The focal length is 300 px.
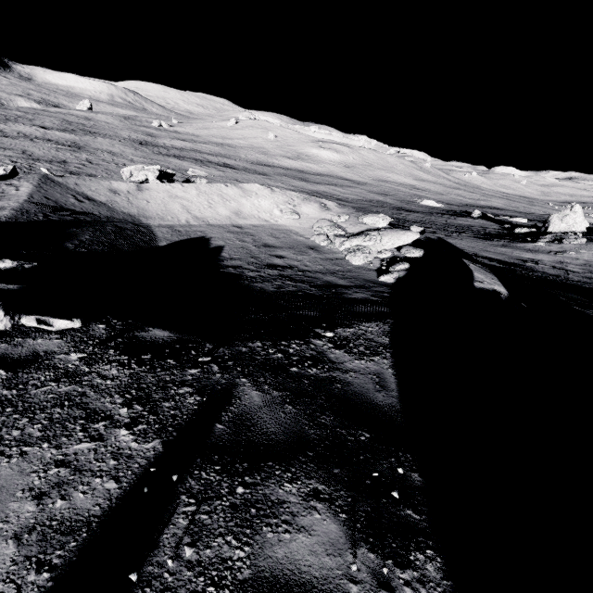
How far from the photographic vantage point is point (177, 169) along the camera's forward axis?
50.8 meters

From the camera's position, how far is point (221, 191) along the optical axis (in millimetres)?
15812

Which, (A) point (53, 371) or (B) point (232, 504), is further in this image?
(A) point (53, 371)

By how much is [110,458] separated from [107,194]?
13.6m

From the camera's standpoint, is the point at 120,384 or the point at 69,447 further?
the point at 120,384

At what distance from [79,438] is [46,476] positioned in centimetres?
37

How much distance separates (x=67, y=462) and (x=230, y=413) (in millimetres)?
1403

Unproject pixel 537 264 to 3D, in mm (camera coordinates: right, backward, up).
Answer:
(17312, -21266, 2293)

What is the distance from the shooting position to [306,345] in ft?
15.4

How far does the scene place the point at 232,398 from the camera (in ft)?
11.0

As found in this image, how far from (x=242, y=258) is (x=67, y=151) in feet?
181

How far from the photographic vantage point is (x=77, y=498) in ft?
7.41

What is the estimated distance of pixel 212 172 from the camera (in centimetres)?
5391

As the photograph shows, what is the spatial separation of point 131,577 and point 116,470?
0.92m

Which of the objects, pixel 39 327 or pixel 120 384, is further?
pixel 39 327

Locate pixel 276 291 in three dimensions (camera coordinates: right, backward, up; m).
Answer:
(-0.50, -7.49, 0.13)

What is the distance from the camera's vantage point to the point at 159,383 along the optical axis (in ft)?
11.5

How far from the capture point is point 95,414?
300cm

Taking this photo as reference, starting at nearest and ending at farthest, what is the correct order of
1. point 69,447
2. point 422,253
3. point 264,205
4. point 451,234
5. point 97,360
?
1. point 69,447
2. point 97,360
3. point 422,253
4. point 264,205
5. point 451,234

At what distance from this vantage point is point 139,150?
61.2 meters

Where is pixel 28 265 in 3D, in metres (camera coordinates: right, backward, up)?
(-5.41, -5.98, 0.63)

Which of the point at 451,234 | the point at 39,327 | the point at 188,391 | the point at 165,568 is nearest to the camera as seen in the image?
the point at 165,568

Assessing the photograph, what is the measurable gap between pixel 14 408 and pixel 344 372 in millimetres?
3746
